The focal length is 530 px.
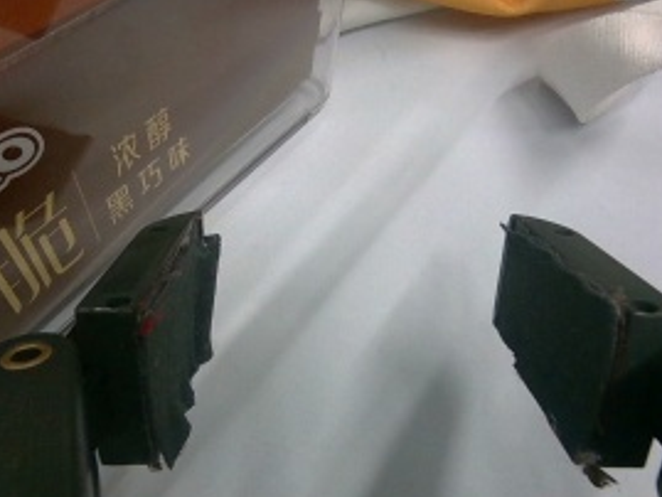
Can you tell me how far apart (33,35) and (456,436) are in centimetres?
10.3

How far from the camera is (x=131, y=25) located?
86 mm

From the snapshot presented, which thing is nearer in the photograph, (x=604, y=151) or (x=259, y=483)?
(x=259, y=483)

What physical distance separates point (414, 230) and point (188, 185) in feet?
0.190

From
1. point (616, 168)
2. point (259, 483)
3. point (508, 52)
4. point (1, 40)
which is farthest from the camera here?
point (508, 52)

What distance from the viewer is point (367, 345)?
0.388ft

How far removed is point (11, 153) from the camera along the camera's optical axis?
0.078 metres

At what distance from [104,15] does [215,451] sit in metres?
0.079

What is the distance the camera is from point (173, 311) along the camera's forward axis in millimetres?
74

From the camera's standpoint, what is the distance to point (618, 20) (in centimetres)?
13.8

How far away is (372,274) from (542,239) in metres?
0.054

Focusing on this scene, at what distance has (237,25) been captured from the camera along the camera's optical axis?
0.112 meters

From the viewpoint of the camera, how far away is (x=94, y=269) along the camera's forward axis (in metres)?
0.104

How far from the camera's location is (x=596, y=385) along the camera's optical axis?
0.225 ft

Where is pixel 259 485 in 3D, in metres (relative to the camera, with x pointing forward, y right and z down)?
(0.099, -0.013, 0.044)

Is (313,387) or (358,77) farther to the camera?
(358,77)

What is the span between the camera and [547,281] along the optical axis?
0.076 m

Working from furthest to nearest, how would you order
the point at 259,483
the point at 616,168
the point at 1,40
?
the point at 616,168 > the point at 259,483 > the point at 1,40

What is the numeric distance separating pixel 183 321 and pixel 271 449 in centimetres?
3.8

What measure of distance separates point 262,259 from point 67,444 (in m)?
0.081

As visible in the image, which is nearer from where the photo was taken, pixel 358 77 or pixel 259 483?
pixel 259 483

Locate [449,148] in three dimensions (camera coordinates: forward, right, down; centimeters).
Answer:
(15.7, 3.4, -2.9)

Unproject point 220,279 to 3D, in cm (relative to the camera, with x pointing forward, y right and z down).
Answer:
(12.3, -2.6, 0.7)
